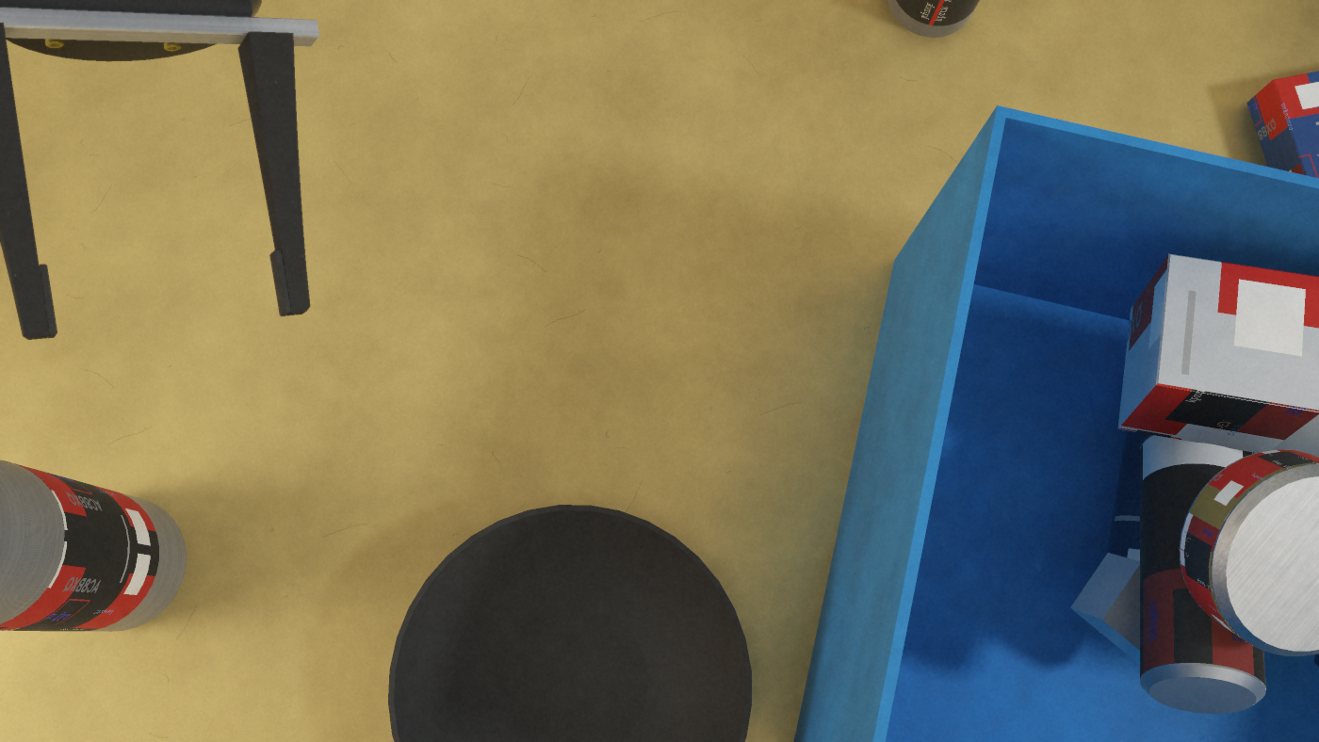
Along the viewing direction, how far away is the spot at (959, 296) in cm? Use a full sentence. -> Looking through the camera, the spot at (959, 296) is about 50.7 cm away.
Find the distance between the spot at (960, 625) and the camera. Answer in cm. Use a full sentence. -> Measured from the camera, the spot at (960, 625) is 69.0 cm away.
Tell me the distance from the viewpoint to the spot at (1075, 108). Answer in cm. Use a full sentence. -> As far as I can tell, the spot at (1075, 108) is 76.1 cm from the camera.
